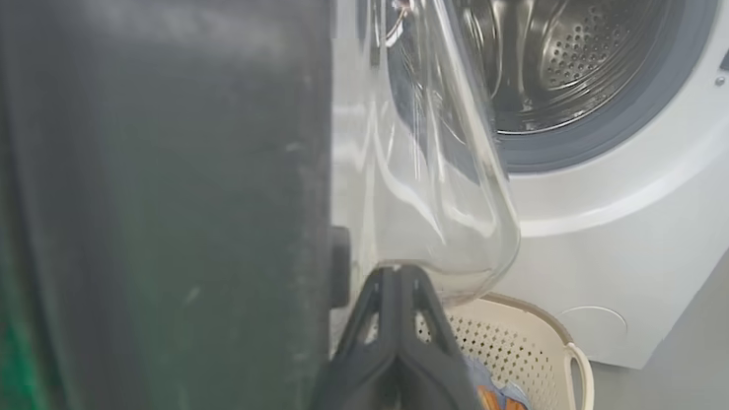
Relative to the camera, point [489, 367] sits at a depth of 0.628 m.
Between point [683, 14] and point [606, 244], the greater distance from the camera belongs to point [606, 244].
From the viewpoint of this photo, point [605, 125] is 0.483 m away.
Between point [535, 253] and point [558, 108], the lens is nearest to point [558, 108].
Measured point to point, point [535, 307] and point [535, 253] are 0.067 m apart.
